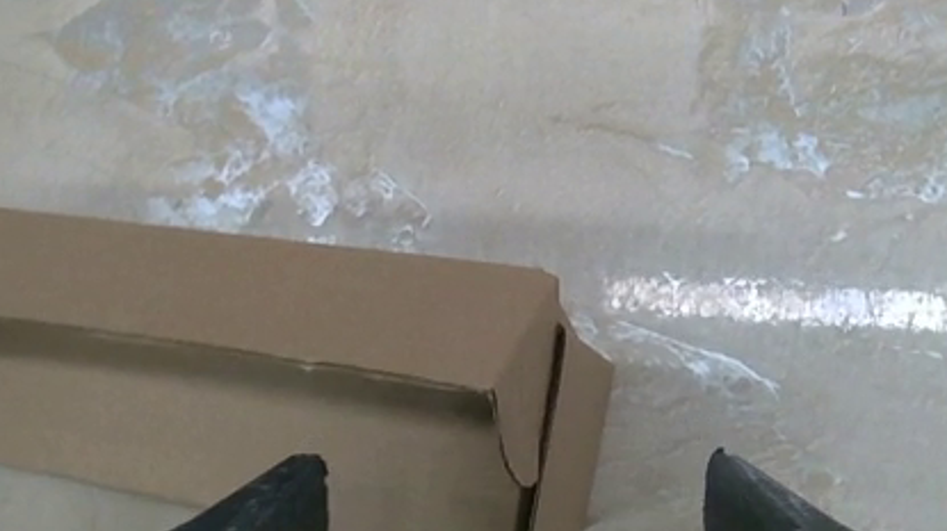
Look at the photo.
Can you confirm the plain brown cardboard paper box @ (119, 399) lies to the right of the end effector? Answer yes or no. no
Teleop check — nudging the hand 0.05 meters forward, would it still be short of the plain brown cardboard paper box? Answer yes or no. no
